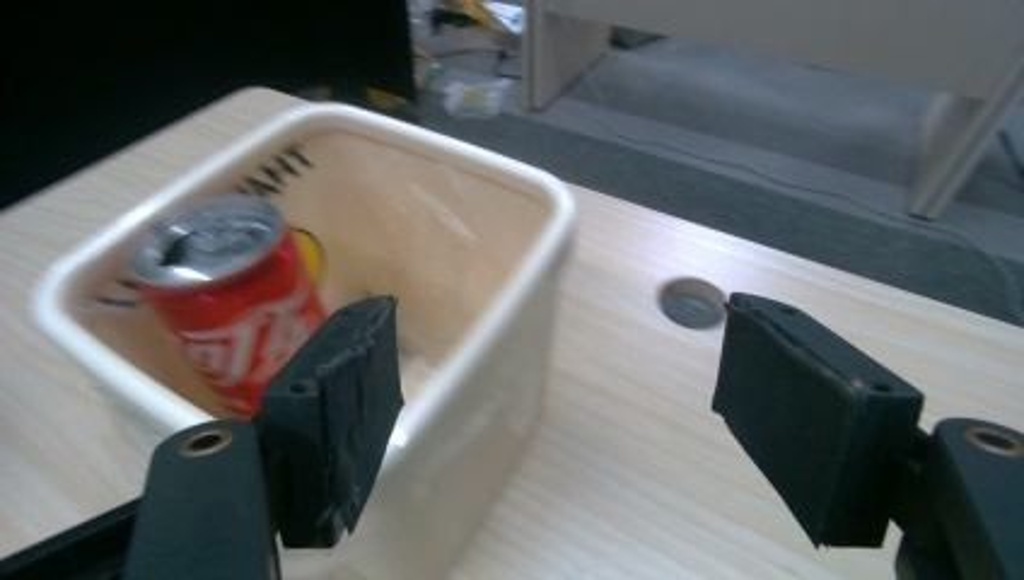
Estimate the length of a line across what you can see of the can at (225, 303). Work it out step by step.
True size ≈ 5.1 cm
Endpoints: (179, 337), (298, 251)
Apparent size = √((298 − 179)² + (337 − 251)²) = 147 px
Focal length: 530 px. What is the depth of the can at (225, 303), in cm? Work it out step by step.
Distance from the camera = focal length × true size ÷ apparent size = 530 × 5.1 ÷ 147 = 18.4 cm
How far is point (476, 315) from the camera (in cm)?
30.3
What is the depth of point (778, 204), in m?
1.452
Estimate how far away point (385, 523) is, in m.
0.169
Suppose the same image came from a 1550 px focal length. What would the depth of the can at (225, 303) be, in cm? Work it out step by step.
Distance from the camera = focal length × true size ÷ apparent size = 1550 × 5.1 ÷ 147 = 53.8 cm
